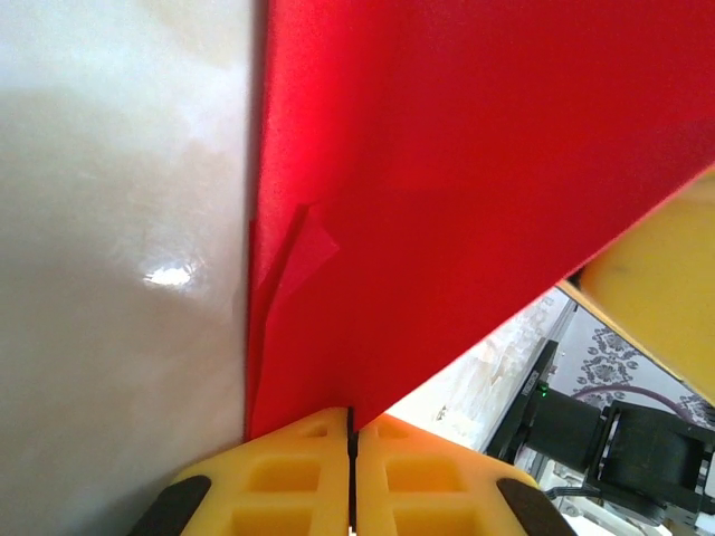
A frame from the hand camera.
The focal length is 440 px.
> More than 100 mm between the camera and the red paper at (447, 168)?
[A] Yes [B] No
[B]
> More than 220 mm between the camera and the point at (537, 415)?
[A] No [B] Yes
[B]
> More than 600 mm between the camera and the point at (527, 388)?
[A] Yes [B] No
[B]
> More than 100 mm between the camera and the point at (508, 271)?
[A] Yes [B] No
[B]
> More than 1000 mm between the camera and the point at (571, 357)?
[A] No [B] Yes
[A]
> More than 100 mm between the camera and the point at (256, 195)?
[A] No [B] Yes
[A]
